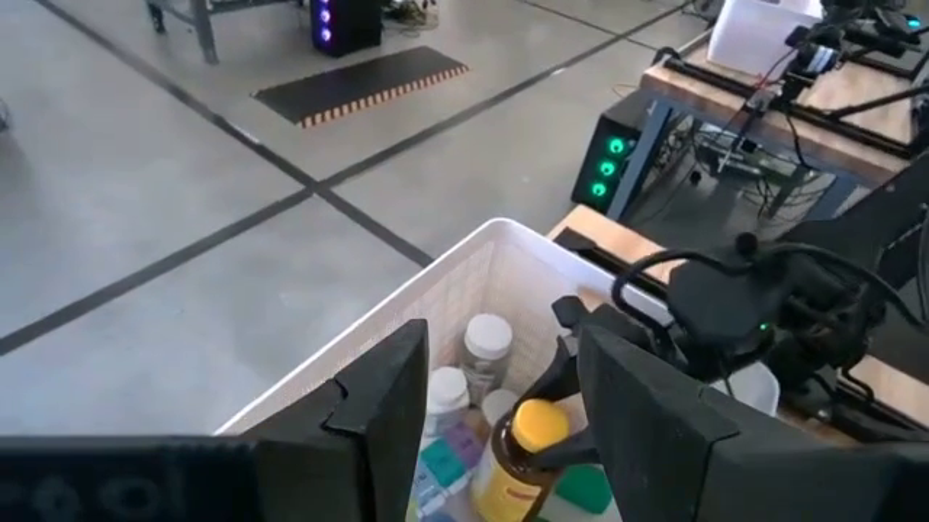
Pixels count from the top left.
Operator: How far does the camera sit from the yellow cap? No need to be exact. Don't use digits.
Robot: forty centimetres
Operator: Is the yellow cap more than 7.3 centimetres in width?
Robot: nope
